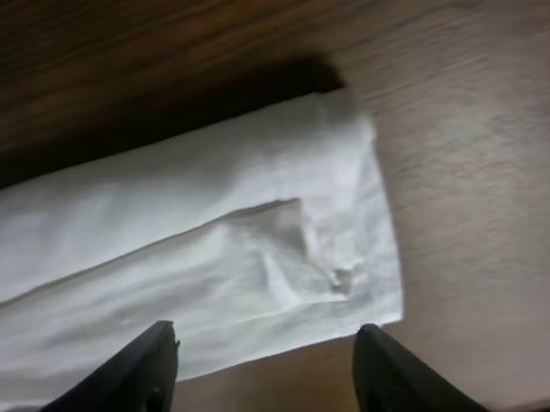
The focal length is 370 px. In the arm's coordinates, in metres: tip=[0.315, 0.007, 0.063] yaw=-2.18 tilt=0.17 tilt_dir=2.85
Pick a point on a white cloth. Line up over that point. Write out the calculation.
White cloth: at (215, 230)
Spot straight below the gripper: (257, 208)
Offset right in the picture ≈ -0.018 m
Offset up in the picture ≈ -0.011 m
Picture right, in the arm's axes = (cos(yaw), sin(yaw)) = (cos(-2.18), sin(-2.18)) = (-0.572, -0.820)
Picture up, in the arm's axes = (-sin(yaw), cos(yaw)) = (0.820, -0.572)
Move = offset right · picture right + offset up · picture up = -0.018 · (-0.572, -0.820) + (-0.011) · (0.820, -0.572) = (0.001, 0.021) m
New position = tip + move = (0.315, 0.007) + (0.001, 0.021) = (0.316, 0.028) m
Length of the move = √(0.001² + 0.021²) = 0.021 m
Lined up before the move (within 0.02 m)? 0.021 ≥ 0.02, so no
